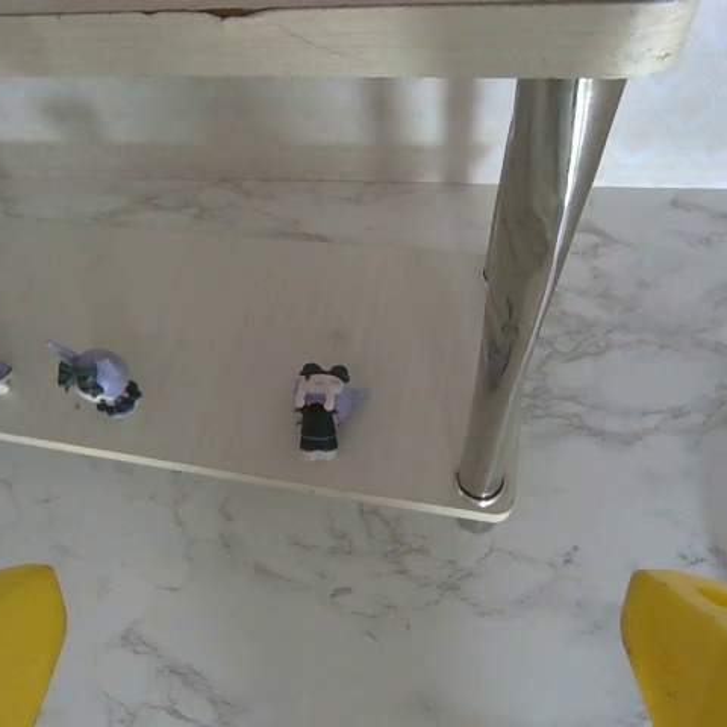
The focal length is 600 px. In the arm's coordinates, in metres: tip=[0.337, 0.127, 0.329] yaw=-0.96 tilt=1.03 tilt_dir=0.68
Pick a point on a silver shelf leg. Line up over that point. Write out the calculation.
Silver shelf leg: at (562, 117)
Going straight down, the gripper lands at: (403, 725)
Error right in the image ≈ 0.051 m
Error up in the image ≈ 0.101 m
Image right, in the arm's axes = (cos(yaw), sin(yaw)) = (cos(-0.96), sin(-0.96)) = (0.574, -0.819)
Image up, in the arm's axes = (-sin(yaw), cos(yaw)) = (0.819, 0.574)
Move = error right · image right + error up · image up = 0.051 · (0.574, -0.819) + 0.101 · (0.819, 0.574) = (0.112, 0.016) m
Target = tip + move = (0.337, 0.127) + (0.112, 0.016) = (0.449, 0.143) m
Distance to move = √(0.112² + 0.016²) = 0.113 m
Lined up to begin with (within 0.02 m)? 0.113 ≥ 0.02, so no
